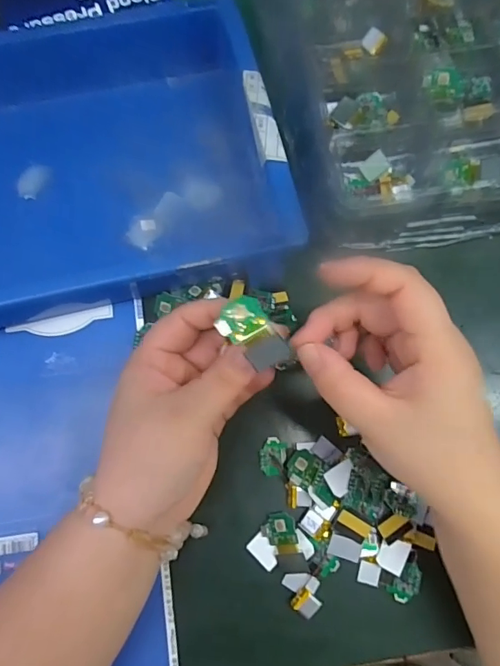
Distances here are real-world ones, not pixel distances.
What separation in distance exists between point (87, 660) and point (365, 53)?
430mm

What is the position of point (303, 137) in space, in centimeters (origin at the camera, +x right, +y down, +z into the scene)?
(3.9, -14.2, 33.9)

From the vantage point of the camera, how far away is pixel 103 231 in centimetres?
36.8

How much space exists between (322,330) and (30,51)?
309 mm

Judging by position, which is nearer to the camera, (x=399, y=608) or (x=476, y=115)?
(x=399, y=608)

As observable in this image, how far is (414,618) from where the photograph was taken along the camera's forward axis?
0.995ft

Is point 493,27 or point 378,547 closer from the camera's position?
point 378,547

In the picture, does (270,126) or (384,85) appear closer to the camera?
(270,126)

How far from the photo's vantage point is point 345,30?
13.97 inches

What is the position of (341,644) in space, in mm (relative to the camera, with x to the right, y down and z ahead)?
(61, 208, 312)

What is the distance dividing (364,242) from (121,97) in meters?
0.230

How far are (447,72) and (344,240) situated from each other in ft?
0.471

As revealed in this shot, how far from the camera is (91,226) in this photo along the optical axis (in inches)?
14.44

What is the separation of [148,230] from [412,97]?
0.702 feet

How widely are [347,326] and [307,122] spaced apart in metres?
0.167

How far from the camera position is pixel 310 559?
1.002ft

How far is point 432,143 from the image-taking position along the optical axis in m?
0.333

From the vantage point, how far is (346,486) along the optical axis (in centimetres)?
30.7

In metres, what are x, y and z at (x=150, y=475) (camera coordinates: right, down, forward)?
(-0.050, 0.072, 0.235)

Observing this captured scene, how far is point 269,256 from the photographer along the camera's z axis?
33.8 centimetres

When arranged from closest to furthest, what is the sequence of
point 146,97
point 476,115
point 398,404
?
point 398,404 < point 476,115 < point 146,97

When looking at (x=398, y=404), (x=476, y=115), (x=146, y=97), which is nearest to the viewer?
(x=398, y=404)

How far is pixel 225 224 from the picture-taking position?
0.349 meters
